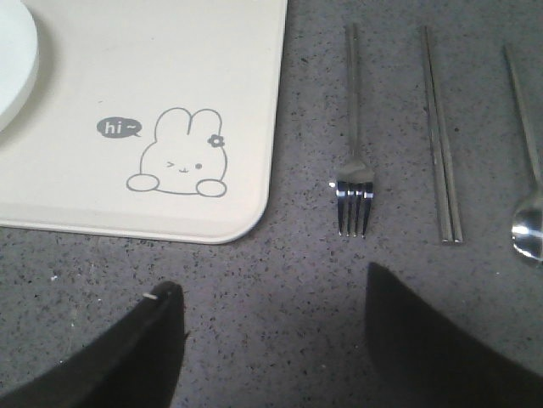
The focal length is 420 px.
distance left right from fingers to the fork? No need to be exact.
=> 5 cm to the right.
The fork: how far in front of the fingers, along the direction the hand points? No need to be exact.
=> Approximately 17 cm.
